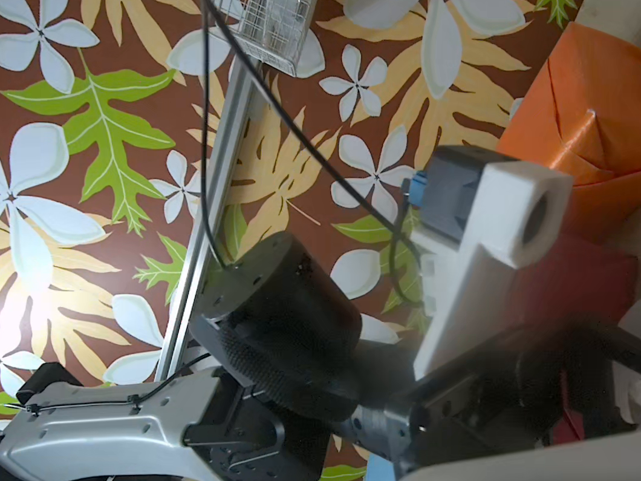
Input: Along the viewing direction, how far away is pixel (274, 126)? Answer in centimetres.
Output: 66.1 cm
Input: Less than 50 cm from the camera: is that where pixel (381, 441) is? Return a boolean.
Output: True
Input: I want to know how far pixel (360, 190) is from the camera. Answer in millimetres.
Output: 665 mm
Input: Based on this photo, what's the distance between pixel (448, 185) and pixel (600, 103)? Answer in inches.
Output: 6.9 in
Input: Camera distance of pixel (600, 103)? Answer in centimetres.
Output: 24.7 cm
